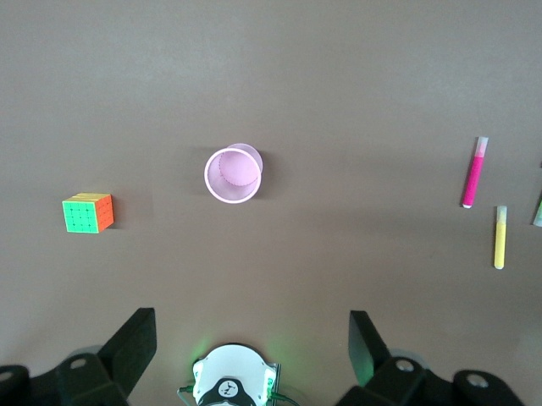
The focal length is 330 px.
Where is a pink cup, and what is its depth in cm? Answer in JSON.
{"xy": [232, 172], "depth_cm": 61.0}
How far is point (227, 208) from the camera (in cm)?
64.1
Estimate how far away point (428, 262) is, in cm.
66.3
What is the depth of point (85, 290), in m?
0.707
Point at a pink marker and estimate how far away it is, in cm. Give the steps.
Pixel: (473, 172)
Edge pixels: (467, 207), (483, 137)
Apparent span = sqrt((483 - 467)**2 + (207 - 137)**2) = 72 px
True span ~ 13.0 cm
Distance from the camera = focal length * true span / apparent span = 330 * 13.0 / 72 = 59.6 cm
